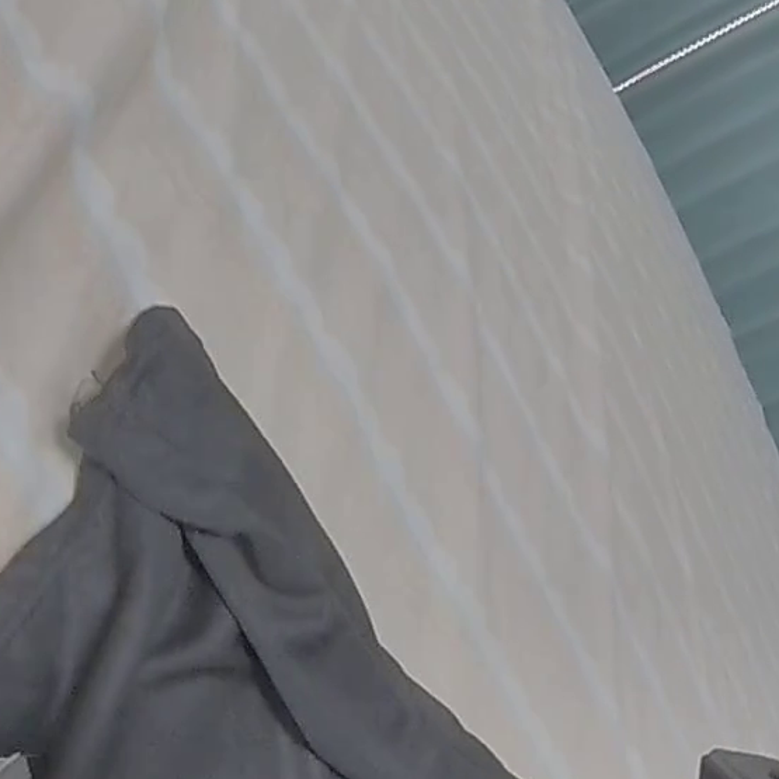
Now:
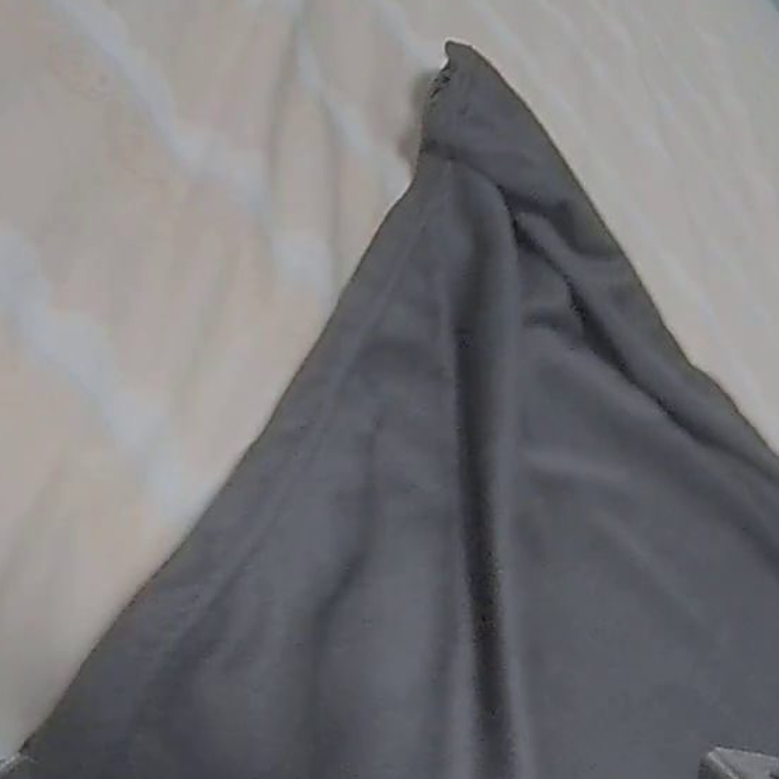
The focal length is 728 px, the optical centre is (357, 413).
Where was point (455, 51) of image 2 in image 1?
[152, 322]
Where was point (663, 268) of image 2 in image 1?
[423, 572]
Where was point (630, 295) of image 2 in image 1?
[335, 634]
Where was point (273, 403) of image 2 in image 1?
out of view
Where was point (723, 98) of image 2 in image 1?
[576, 331]
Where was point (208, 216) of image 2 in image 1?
out of view
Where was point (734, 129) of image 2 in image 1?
[580, 369]
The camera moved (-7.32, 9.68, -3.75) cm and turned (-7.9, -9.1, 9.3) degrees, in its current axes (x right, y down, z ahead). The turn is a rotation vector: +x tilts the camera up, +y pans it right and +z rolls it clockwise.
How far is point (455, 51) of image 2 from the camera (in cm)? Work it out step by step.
Match in image 1: (152, 322)
Lens distortion: too large to triangulate
Depth by eye ≈ 27.2 cm
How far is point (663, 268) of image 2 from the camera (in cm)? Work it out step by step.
Match in image 1: (423, 572)
Lens distortion: too large to triangulate
Depth by eye ≈ 37.3 cm
